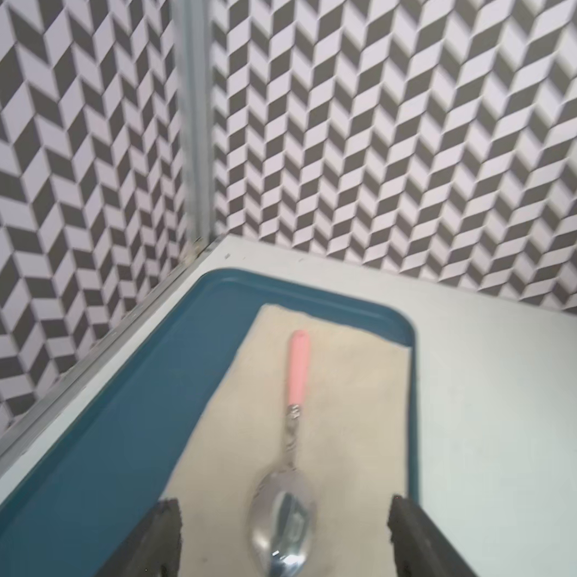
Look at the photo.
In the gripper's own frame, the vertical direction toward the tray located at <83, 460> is down.
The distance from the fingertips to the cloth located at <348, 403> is 19 centimetres.
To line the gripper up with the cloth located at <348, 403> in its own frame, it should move 6 centimetres right and 10 centimetres down.
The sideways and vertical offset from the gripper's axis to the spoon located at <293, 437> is 2 centimetres right and 10 centimetres down.
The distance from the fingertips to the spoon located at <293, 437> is 16 centimetres.
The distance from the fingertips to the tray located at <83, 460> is 22 centimetres.
